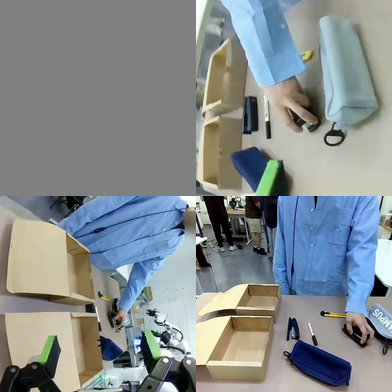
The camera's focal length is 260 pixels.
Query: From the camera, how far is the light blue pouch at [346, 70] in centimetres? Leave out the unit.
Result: 41.7
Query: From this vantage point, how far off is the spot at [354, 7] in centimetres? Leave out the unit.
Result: 52.3
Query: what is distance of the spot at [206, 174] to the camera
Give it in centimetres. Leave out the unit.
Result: 92.4
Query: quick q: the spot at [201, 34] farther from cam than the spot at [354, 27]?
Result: Yes
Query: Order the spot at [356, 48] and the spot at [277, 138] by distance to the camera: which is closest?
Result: spot at [356, 48]
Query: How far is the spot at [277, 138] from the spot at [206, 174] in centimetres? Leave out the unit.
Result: 43.5
